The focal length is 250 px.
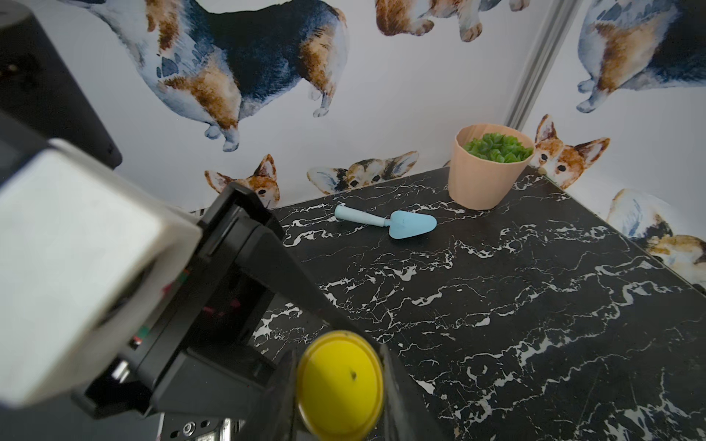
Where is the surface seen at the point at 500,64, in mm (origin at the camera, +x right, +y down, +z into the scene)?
(334, -313, 522)

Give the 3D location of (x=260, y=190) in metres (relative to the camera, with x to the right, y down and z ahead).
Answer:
(-0.189, -0.070, 0.569)

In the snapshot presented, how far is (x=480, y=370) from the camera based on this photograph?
0.326 meters

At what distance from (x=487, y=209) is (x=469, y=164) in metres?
0.117

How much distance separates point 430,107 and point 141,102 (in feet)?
1.779

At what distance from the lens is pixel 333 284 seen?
16.58 inches

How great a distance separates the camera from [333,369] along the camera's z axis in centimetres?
8.1

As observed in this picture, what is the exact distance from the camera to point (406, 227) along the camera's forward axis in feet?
1.559

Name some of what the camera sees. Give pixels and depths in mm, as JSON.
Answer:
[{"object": "round yellow lid", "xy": [339, 377], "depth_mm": 80}]

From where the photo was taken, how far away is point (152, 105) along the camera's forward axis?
0.408 m

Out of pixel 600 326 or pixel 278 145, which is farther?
pixel 278 145

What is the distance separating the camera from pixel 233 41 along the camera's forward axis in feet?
1.255

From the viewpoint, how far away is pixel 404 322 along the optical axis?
0.373 metres

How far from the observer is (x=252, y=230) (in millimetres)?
109

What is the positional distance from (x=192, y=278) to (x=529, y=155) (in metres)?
0.528

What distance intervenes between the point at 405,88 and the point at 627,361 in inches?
20.58

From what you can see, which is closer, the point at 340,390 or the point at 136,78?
the point at 340,390

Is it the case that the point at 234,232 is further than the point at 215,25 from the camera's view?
No
